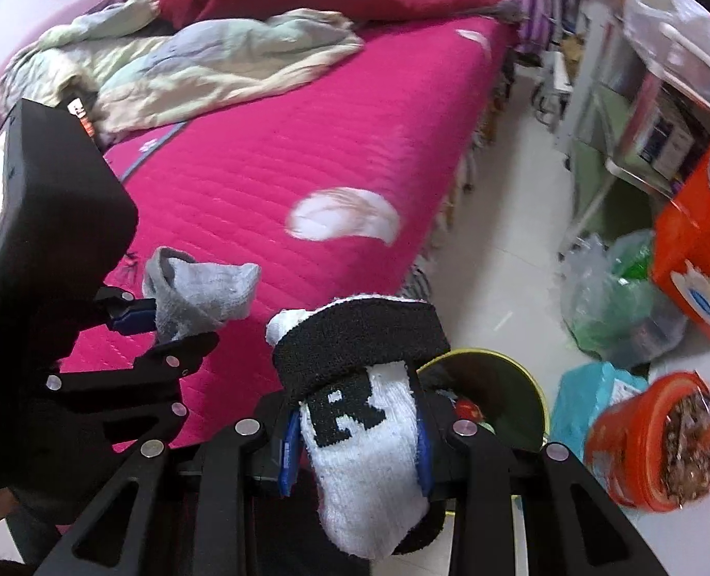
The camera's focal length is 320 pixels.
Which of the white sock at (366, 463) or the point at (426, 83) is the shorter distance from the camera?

The white sock at (366, 463)

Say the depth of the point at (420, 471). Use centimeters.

Around 7.1 centimeters

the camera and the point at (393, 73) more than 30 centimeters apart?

Yes

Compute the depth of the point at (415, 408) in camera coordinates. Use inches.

Around 3.3 inches

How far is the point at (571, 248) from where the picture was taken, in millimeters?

Around 664 millimeters

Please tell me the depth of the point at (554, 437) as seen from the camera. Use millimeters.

Around 498 millimeters

